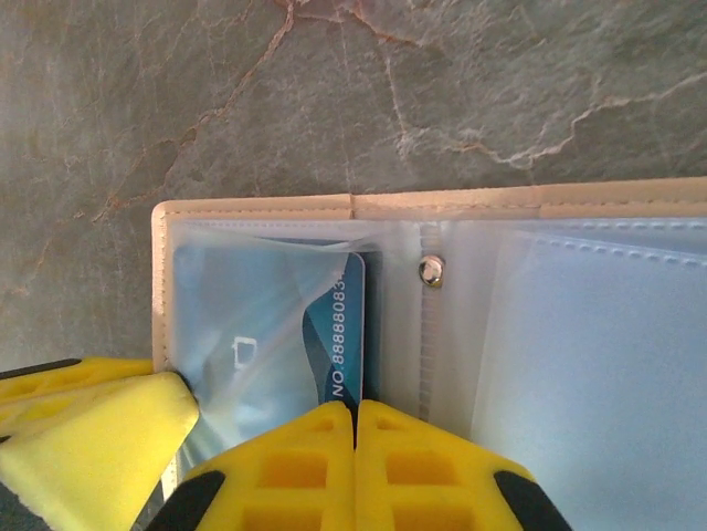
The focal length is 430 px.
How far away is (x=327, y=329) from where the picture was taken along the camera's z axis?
0.09 m

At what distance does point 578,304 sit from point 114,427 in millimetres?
100

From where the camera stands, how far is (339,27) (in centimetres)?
10.2

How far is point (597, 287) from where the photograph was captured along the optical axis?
6.9 cm

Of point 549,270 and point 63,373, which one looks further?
point 63,373

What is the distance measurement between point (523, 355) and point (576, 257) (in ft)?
0.06

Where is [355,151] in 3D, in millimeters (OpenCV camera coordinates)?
(-1, -26, 102)

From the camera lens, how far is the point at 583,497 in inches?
2.83

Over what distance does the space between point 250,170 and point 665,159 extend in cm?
10.0

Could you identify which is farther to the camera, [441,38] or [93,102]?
[93,102]

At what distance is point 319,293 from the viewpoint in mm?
93

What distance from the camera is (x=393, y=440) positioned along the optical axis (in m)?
0.07

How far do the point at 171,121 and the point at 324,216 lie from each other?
0.09 meters

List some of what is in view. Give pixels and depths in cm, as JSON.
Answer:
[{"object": "blue card", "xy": [337, 332], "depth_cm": 9.1}]

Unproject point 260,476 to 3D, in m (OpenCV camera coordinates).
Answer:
(-0.015, 0.033, 0.066)

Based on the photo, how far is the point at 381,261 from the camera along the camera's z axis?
0.09 m

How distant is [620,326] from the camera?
67 millimetres

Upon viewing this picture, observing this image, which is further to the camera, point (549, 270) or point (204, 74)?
point (204, 74)
